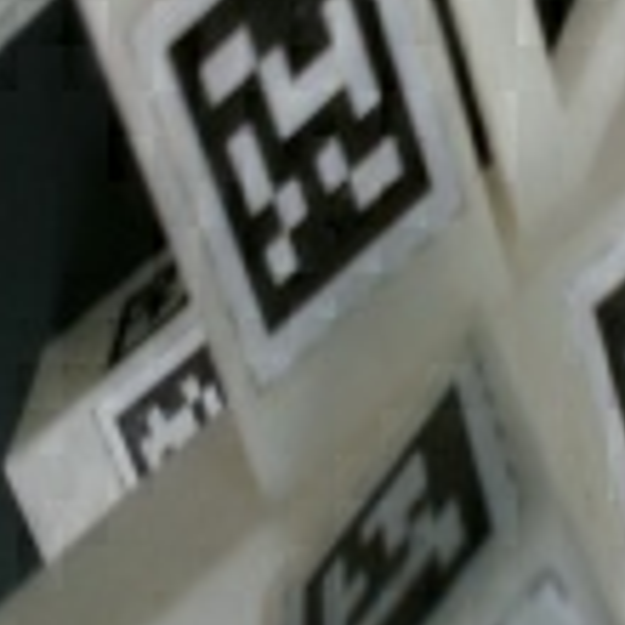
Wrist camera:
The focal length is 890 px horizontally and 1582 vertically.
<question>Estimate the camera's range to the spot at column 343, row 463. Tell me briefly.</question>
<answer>Approximately 102 mm.</answer>
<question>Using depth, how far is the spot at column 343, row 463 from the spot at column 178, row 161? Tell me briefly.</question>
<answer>Just about 26 mm.</answer>
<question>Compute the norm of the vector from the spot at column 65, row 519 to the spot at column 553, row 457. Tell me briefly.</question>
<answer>~107 mm</answer>
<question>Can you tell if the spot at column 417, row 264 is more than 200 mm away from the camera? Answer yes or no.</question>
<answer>no</answer>
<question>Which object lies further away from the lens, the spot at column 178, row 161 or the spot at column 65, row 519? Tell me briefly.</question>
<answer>The spot at column 65, row 519, I'd say.</answer>
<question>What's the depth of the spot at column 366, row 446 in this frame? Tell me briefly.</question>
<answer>I'd estimate 101 mm.</answer>
